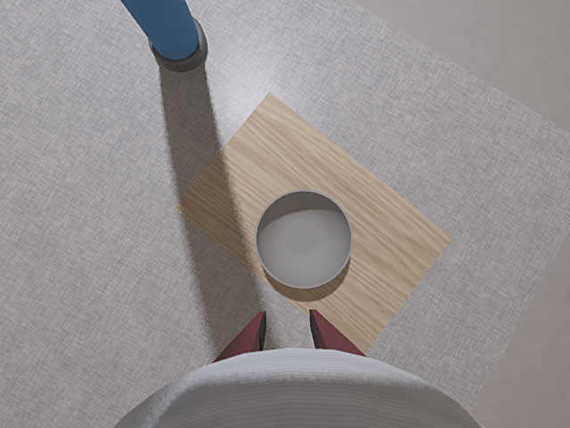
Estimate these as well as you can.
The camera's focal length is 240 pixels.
* **the bowl at (304,238) camera range:** 38.9 cm
* **real distance point (457,54) to the bowl at (304,238):** 144.3 cm
* **distance from camera to point (231,243):** 38.9 cm
* **point (353,114) range from camera:** 40.2 cm
* **distance camera to point (457,54):** 119.7 cm
* **point-to-point distance point (20,127)–point (424,271):** 70.9 cm
* **shallower of point (397,327) and point (508,421):** point (397,327)
